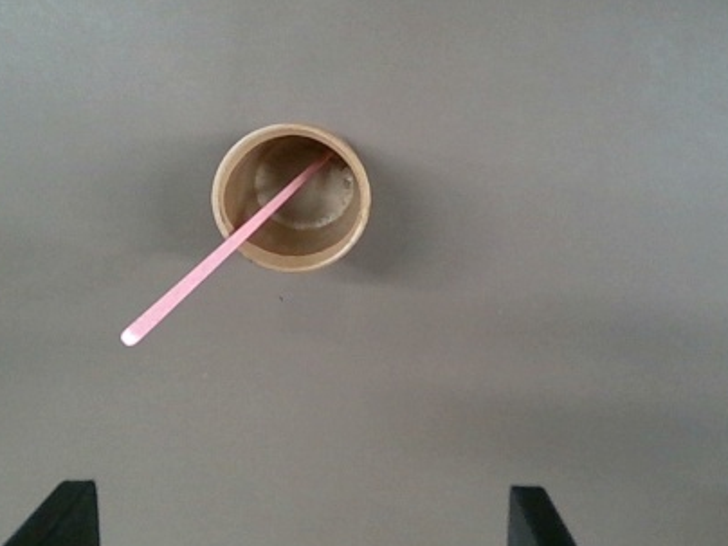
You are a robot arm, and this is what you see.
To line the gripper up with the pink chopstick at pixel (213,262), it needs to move 5.7 centimetres to the left.
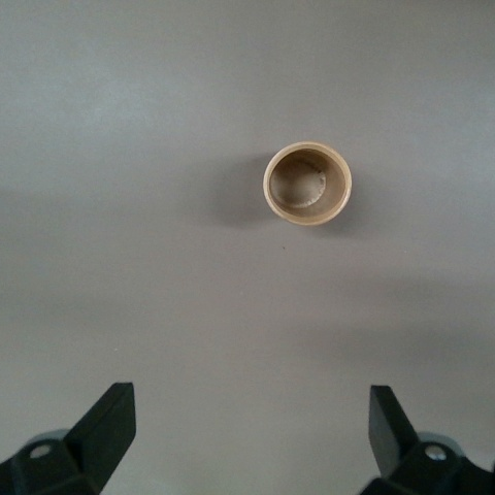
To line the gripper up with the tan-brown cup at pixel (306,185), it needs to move 4.3 centimetres to the right.
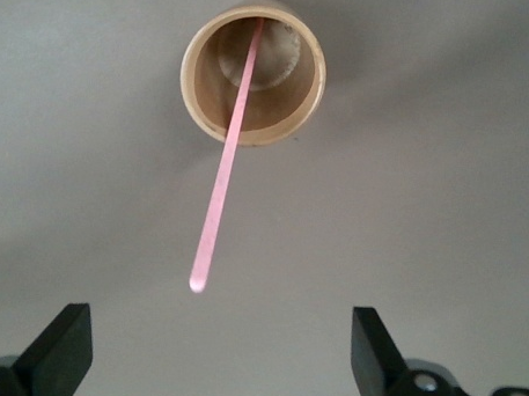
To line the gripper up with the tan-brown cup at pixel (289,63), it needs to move 4.1 centimetres to the right.
